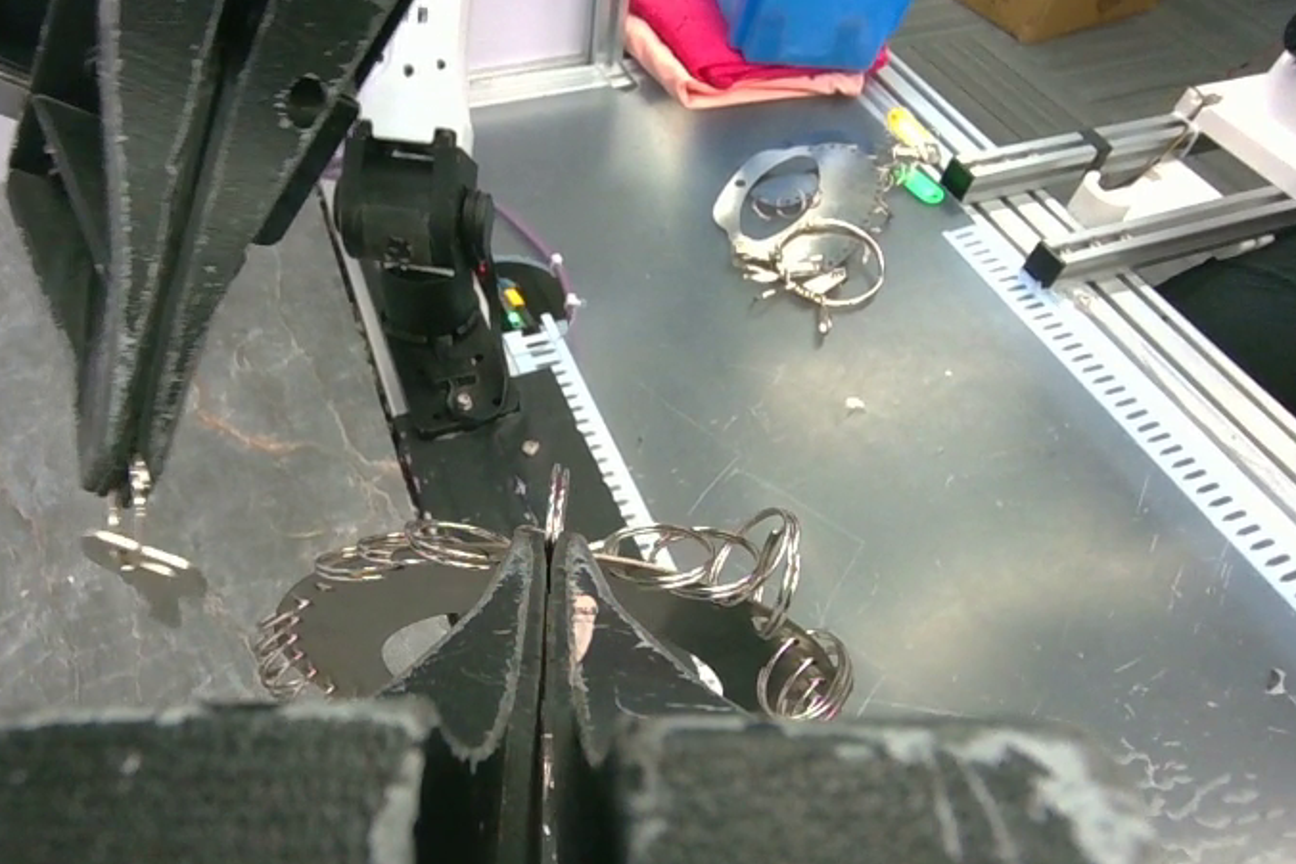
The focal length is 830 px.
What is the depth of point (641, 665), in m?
0.089
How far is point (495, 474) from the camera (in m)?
0.513
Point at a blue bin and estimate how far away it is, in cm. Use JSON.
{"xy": [798, 23], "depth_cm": 73.5}
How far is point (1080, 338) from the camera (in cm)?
60.9
